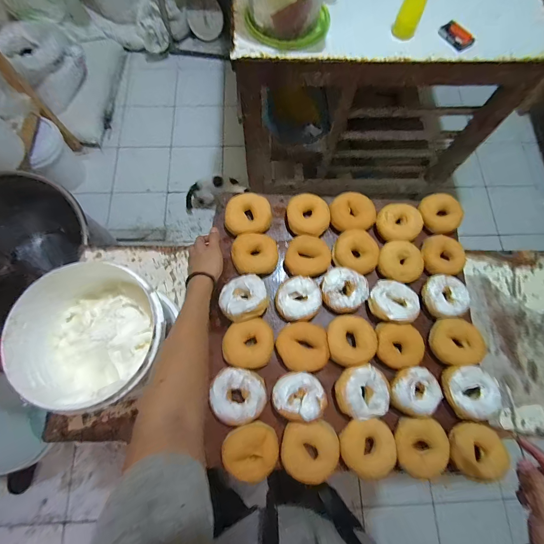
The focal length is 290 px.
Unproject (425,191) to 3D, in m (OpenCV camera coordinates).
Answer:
(0.808, -0.422, 1.512)

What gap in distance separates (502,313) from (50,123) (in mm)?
2087

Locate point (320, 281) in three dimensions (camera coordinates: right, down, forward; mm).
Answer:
(108, 21, 629)

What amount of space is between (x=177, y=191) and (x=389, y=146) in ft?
3.841

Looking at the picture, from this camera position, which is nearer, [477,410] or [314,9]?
[477,410]

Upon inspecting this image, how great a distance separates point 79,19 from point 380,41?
190.6 cm

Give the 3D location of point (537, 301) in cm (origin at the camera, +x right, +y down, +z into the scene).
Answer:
(60.4, 6.7, 64.5)

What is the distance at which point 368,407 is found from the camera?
53.8cm

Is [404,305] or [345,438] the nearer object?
[345,438]

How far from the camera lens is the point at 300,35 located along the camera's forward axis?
0.853m

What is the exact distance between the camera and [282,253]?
2.169ft

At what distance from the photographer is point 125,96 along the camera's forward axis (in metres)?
1.951

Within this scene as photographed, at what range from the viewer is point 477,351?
58.4 centimetres

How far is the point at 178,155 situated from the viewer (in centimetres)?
177.9

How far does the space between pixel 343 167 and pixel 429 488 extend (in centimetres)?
156.5

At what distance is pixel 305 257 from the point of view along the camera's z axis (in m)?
0.624

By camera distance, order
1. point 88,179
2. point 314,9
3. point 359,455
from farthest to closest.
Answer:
point 88,179
point 314,9
point 359,455

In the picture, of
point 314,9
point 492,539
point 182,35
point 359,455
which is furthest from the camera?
point 182,35

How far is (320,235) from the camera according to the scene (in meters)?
0.657

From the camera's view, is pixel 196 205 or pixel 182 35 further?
pixel 182 35

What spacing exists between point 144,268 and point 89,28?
2.271m

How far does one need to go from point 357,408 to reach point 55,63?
2225 mm

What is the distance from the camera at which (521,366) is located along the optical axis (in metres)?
0.601
